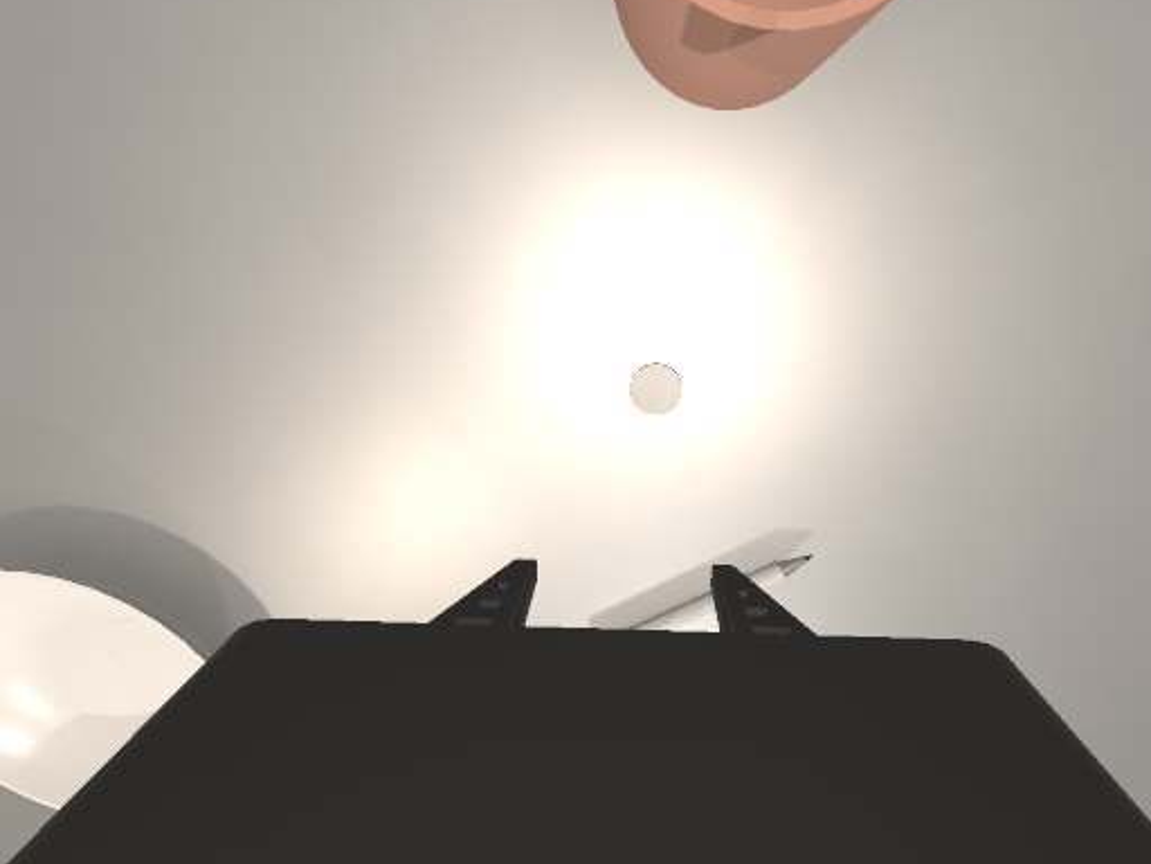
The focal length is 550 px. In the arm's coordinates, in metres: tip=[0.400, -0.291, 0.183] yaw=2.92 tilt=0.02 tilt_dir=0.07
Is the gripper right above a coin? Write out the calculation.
Coin: at (655, 388)
Going straight down, the gripper lands at: (633, 428)
Offset right in the image ≈ 0.008 m
Offset up in the image ≈ 0.018 m
Image right, in the arm's axes = (cos(yaw), sin(yaw)) = (cos(2.92), sin(2.92)) = (-0.976, 0.220)
Image up, in the arm's axes = (-sin(yaw), cos(yaw)) = (-0.220, -0.976)
Move = offset right × image right + offset up × image up = 0.008 × (-0.976, 0.220) + 0.018 × (-0.220, -0.976) = (-0.012, -0.016) m
New position = tip + move = (0.400, -0.291) + (-0.012, -0.016) = (0.388, -0.307) m
Length of the move = √((-0.012)² + (-0.016)²) = 0.02000 m
Lined up (within 0.02 m)? 0.02000 ≥ 0.02, so no
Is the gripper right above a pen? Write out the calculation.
Pen: at (704, 599)
Going straight down, the gripper lands at: (633, 428)
Offset right in the image ≈ 0.035 m
Offset up in the image ≈ -0.080 m
Image right, in the arm's axes = (cos(yaw), sin(yaw)) = (cos(2.92), sin(2.92)) = (-0.976, 0.220)
Image up, in the arm's axes = (-sin(yaw), cos(yaw)) = (-0.220, -0.976)
Move = offset right × image right + offset up × image up = 0.035 × (-0.976, 0.220) + (-0.080) × (-0.220, -0.976) = (-0.017, 0.086) m
New position = tip + move = (0.400, -0.291) + (-0.017, 0.086) = (0.383, -0.205) m
Length of the move = √((-0.017)² + 0.086²) = 0.088 m
Lined up (within 0.02 m)? 0.088 ≥ 0.02, so no
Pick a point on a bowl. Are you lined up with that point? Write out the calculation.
Bowl: at (79, 678)
Going straight down, the gripper lands at: (633, 428)
Offset right in the image ≈ -0.286 m
Offset up in the image ≈ -0.147 m
Image right, in the arm's axes = (cos(yaw), sin(yaw)) = (cos(2.92), sin(2.92)) = (-0.976, 0.220)
Image up, in the arm's axes = (-sin(yaw), cos(yaw)) = (-0.220, -0.976)
Move = offset right × image right + offset up × image up = -0.286 × (-0.976, 0.220) + (-0.147) × (-0.220, -0.976) = (0.311, 0.081) m
New position = tip + move = (0.400, -0.291) + (0.311, 0.081) = (0.711, -0.210) m
Length of the move = √(0.311² + 0.081²) = 0.321 m
Lined up (within 0.02 m)? 0.321 ≥ 0.02, so no
